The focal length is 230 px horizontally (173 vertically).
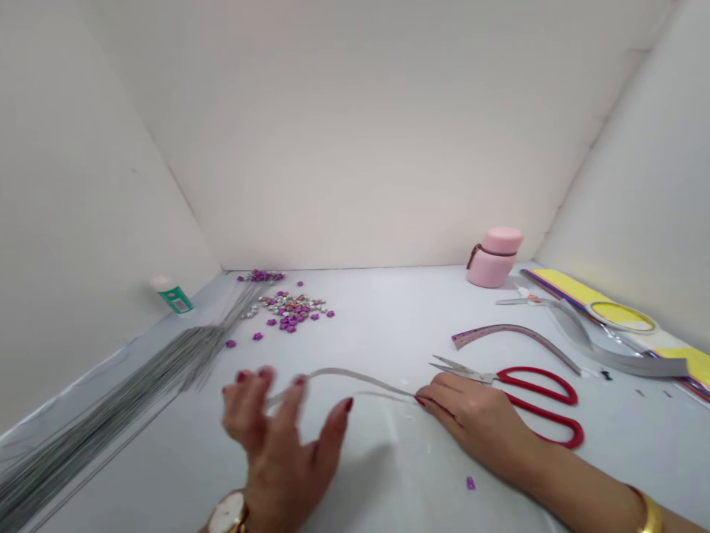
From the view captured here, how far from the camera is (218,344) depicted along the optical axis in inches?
14.37

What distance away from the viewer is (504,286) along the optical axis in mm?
496

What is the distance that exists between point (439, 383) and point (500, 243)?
0.36 m

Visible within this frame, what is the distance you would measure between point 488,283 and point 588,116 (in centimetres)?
47.3

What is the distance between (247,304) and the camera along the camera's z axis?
45.1 cm

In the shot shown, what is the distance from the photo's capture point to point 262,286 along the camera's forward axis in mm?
509

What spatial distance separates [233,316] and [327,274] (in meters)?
0.23

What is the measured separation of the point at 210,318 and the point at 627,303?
0.80 metres

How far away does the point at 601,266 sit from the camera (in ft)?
1.52

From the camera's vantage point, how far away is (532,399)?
0.884 feet

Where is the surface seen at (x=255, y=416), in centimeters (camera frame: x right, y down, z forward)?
(-6.2, 12.4, 14.6)

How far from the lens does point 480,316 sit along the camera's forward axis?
407mm

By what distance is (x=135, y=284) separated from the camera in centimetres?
39.3

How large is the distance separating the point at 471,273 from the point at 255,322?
0.46m

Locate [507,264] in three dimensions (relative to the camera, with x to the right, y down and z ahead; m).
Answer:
(0.316, -0.005, 0.459)

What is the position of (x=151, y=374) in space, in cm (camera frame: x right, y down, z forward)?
(-26.8, 19.0, 31.6)

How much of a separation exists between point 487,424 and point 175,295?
479 millimetres

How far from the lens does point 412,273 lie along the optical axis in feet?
1.85
